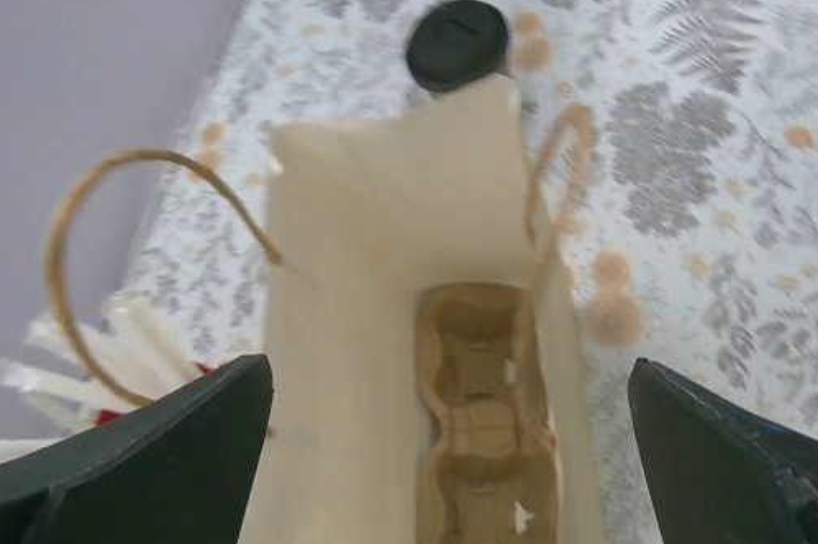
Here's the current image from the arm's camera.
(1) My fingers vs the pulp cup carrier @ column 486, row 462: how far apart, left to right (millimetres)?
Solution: 21 mm to the right
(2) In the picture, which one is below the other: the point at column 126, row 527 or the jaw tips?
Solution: The point at column 126, row 527
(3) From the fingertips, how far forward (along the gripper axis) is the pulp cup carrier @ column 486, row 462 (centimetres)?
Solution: Approx. 11.1 cm
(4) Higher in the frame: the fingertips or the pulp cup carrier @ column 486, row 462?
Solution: The fingertips
